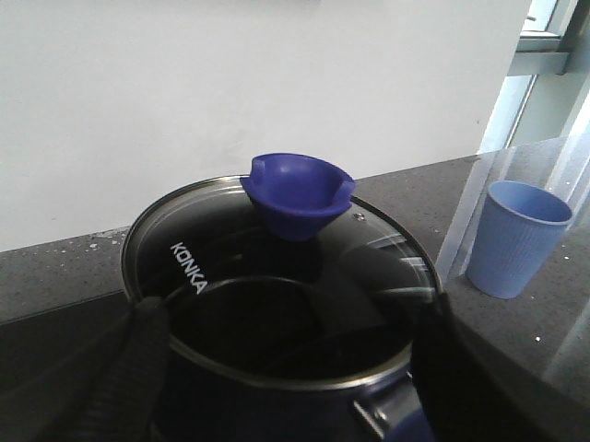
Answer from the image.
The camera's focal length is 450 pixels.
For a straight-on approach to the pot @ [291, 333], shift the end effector 0.0cm to the left and 4.9cm down.
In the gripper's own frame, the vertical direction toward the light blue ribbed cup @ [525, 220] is down.
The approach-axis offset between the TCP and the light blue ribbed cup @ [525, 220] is 28.8cm.
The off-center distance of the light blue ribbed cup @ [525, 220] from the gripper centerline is 21.6cm to the right.
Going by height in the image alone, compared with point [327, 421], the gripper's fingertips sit higher.
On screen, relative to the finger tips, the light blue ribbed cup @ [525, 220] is higher.
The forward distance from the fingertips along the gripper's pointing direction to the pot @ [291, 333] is 6.5cm.
